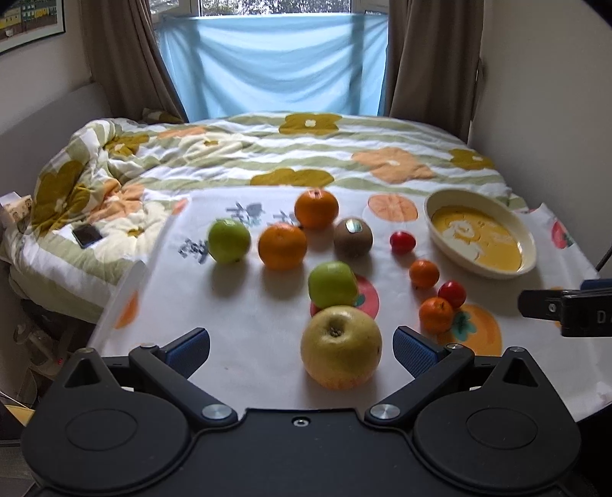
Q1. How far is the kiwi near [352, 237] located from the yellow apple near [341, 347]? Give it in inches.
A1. Somewhere around 6.3 inches.

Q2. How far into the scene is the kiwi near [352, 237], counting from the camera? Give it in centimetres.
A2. It's roughly 33.7 centimetres from the lens.

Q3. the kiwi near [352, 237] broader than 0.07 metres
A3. no

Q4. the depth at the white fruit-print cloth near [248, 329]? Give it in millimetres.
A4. About 288 millimetres.

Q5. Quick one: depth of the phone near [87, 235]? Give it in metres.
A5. About 0.695 metres.

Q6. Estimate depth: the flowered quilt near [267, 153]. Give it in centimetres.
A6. I'd say 100.7 centimetres.

